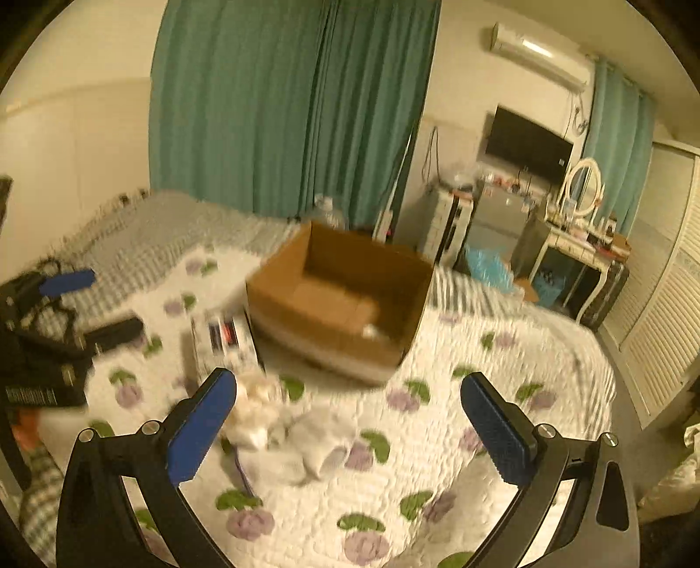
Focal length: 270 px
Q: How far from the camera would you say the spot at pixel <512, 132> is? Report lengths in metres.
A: Its depth is about 1.495 m.
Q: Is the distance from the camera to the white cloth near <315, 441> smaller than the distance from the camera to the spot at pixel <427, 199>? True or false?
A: true
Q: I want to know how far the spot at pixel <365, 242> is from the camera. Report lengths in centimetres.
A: Approximately 43.3 cm.
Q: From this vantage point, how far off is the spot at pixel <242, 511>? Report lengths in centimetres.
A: The spot at pixel <242, 511> sits about 18.3 cm away.
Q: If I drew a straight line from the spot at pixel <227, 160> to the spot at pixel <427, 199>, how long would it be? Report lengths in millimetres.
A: Close to 1534 mm.
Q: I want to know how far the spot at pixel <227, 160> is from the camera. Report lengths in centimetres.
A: 126.0 cm, roughly.
